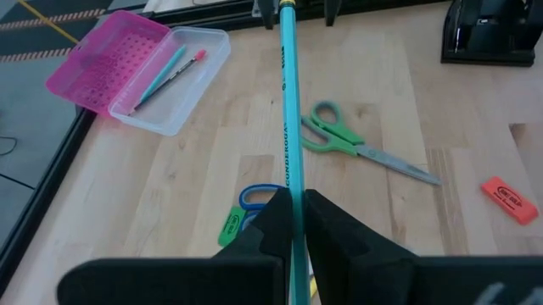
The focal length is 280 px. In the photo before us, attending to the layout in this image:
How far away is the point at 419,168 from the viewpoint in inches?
12.52

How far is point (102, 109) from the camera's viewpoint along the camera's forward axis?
0.463m

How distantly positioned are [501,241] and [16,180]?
90.93 inches

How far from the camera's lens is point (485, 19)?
0.381 m

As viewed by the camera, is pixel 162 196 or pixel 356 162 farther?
pixel 162 196

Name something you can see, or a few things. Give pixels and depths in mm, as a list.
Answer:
- teal pencil [288,102]: 113 mm

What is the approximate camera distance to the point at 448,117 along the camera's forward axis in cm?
34.2

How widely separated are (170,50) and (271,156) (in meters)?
0.301

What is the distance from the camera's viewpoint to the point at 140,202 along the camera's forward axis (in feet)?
1.254

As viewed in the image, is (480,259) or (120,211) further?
(120,211)

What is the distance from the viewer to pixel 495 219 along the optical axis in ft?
0.900

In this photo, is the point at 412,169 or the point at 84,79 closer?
the point at 412,169

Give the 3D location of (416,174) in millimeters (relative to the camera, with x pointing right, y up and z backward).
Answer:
(163, -22, -312)

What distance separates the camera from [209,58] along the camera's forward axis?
1.612 feet

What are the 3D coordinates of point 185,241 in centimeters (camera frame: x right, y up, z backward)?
(-10.9, -10.7, -33.9)

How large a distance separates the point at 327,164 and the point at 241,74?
0.744 ft

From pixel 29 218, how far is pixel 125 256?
0.177 m

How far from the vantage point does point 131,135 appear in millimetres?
452
